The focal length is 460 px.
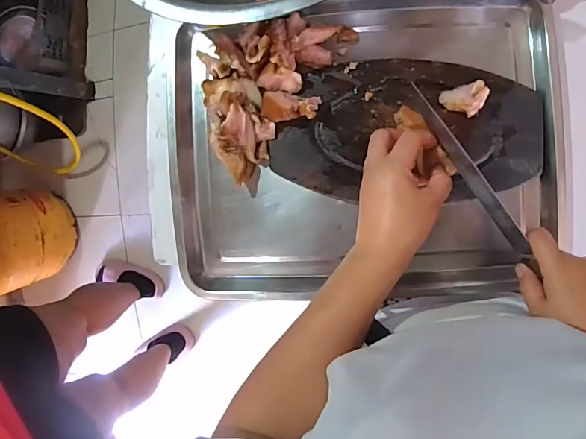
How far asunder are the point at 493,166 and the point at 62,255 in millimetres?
1387

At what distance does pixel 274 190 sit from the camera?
0.52 metres

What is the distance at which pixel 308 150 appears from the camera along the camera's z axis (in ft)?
1.59

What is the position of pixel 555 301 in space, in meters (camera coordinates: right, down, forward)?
(0.212, 0.072, 0.327)

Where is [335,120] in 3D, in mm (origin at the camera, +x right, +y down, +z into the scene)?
(44, -104, 473)

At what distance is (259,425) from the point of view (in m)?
0.35

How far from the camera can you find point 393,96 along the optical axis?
454 millimetres

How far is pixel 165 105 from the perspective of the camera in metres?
0.52

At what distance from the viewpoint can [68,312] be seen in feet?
3.21

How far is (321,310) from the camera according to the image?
0.38m

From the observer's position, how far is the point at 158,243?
0.56 meters

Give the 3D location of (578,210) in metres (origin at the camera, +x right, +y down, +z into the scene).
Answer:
(0.316, -0.005, 0.438)

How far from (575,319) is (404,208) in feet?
0.57

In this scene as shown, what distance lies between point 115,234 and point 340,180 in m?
1.13

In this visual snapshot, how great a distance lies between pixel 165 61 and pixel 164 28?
4.1 cm

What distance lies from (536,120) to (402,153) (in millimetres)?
172

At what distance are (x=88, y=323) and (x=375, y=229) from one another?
89.6 centimetres

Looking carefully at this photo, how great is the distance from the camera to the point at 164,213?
532mm
